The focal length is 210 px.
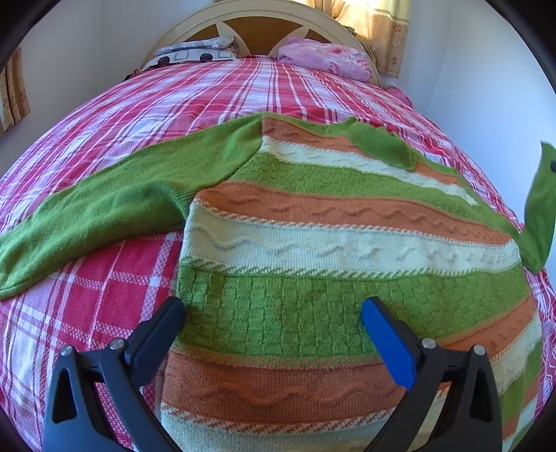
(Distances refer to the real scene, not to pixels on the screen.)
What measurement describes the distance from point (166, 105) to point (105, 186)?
0.779 feet

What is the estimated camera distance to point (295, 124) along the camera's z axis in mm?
232

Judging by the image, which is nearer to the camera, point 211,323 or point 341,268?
point 211,323

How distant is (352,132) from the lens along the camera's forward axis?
9.40 inches

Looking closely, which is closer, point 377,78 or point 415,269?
point 415,269

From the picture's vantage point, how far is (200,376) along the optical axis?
7.8 cm

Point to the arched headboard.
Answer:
(257, 17)

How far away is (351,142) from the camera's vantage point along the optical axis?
0.759 feet

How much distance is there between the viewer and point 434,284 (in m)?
0.107

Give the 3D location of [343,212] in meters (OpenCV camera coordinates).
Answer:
(0.052, -0.018, 0.147)

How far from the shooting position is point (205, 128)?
0.235 meters

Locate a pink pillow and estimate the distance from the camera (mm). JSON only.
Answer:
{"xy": [323, 57], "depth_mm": 835}

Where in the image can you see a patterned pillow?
[195,52]

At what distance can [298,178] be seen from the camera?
0.570 feet

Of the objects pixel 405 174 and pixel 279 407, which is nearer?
pixel 279 407

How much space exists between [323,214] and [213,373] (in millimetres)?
119

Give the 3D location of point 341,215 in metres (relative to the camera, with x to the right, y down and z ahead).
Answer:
(0.050, -0.015, 0.144)

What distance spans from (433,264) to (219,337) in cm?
14.6

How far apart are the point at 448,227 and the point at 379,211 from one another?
86 mm

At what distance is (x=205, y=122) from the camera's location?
0.245m

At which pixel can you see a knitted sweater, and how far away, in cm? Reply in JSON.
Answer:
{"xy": [333, 243], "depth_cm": 12.8}
